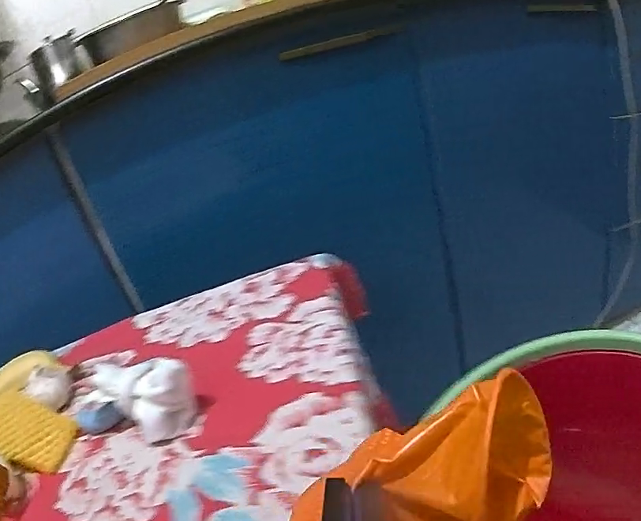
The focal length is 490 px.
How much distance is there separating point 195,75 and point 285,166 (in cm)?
17.1

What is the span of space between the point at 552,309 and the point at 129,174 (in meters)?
0.795

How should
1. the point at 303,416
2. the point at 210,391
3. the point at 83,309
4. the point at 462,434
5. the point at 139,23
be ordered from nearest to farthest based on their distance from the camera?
the point at 462,434 < the point at 303,416 < the point at 210,391 < the point at 83,309 < the point at 139,23

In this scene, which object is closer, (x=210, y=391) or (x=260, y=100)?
(x=210, y=391)

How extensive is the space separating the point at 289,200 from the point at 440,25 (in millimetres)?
327

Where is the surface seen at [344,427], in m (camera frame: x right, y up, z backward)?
(0.014, -0.100, -0.279)

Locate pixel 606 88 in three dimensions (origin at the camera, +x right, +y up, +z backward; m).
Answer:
(0.494, 0.339, -0.727)

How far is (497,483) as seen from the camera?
0.363ft

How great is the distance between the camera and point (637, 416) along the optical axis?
293mm

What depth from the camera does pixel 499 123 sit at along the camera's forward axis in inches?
27.53

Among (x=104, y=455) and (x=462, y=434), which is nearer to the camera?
(x=462, y=434)

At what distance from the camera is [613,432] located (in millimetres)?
311

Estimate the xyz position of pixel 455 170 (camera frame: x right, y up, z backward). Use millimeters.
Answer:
(200, 141, -710)

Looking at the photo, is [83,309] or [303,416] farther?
[83,309]

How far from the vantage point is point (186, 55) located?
53.5 centimetres

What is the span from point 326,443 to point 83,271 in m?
0.471

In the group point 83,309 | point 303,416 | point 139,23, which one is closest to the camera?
point 303,416

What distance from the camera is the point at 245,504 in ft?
0.809

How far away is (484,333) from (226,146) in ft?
1.849

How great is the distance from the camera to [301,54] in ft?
1.891

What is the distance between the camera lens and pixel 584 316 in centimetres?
93.0

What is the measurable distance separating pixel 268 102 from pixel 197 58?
107 mm

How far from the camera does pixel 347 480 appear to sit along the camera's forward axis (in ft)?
0.365
